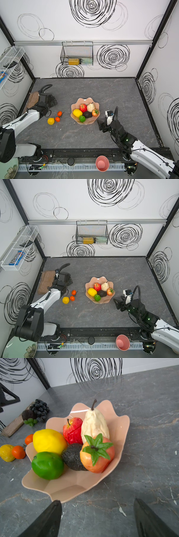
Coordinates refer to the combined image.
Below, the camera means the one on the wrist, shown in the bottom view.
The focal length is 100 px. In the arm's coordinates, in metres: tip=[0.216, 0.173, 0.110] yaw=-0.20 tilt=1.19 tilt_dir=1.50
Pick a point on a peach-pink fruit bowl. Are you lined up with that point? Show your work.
Peach-pink fruit bowl: pixel (73, 485)
Where the gripper would land if it went straight down: (115, 518)
Error right in the image ≈ -0.073 m
Error up in the image ≈ 0.053 m
Image right, in the arm's axes = (cos(yaw), sin(yaw)) = (cos(-0.20), sin(-0.20)) = (0.980, -0.199)
Image up, in the arm's axes = (-sin(yaw), cos(yaw)) = (0.199, 0.980)
Move = error right · image right + error up · image up = -0.073 · (0.980, -0.199) + 0.053 · (0.199, 0.980) = (-0.061, 0.066) m
Target = tip + move = (0.216, 0.173) + (-0.061, 0.066) = (0.155, 0.239) m
Length of the move = √((-0.061)² + 0.066²) = 0.090 m
Lined up (within 0.02 m)? 0.090 ≥ 0.02, so no
